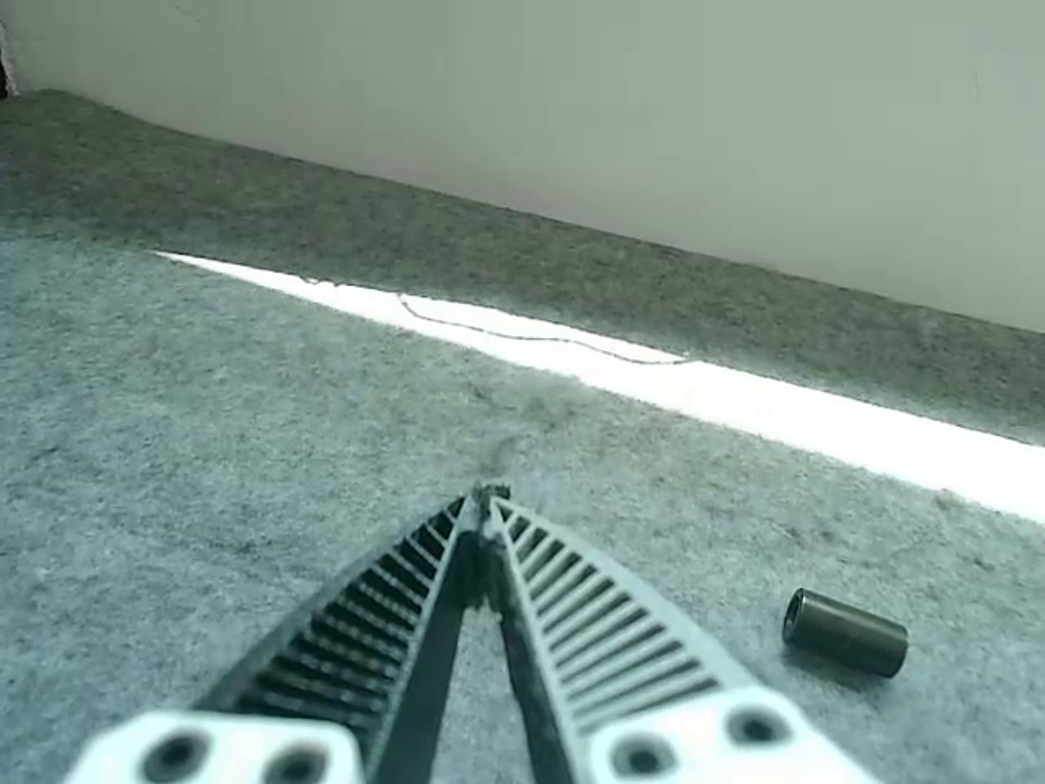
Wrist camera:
the sleeve real width: 0.019 m.
